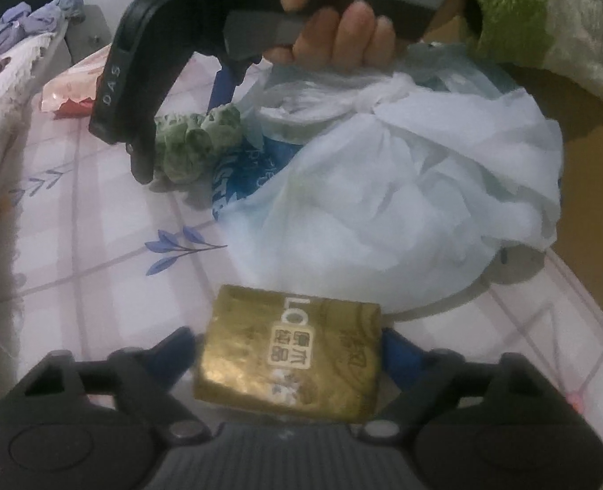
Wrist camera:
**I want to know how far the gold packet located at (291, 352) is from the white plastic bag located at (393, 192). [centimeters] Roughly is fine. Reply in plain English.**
The Euclidean distance from the gold packet located at (291, 352) to the white plastic bag located at (393, 192) measures 8 cm.

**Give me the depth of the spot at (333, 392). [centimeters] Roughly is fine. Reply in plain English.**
In camera coordinates, the spot at (333, 392) has a depth of 12 cm.

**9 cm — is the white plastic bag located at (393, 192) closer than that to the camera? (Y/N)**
N.

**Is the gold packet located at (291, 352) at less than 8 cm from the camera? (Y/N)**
N.

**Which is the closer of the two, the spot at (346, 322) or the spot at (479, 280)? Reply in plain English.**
In this photo, of the spot at (346, 322) and the spot at (479, 280), the one closer to the camera is the spot at (346, 322).

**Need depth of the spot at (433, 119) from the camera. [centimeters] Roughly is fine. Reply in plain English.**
The camera sees the spot at (433, 119) at a depth of 14 cm.

